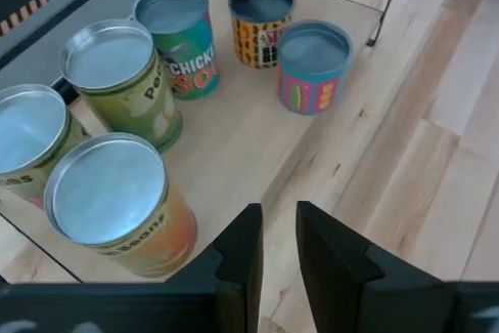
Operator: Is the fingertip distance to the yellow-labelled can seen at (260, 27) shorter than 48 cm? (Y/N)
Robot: Y
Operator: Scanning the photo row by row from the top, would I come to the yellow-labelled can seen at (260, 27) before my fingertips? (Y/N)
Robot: Y
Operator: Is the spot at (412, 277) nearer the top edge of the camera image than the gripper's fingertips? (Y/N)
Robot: N
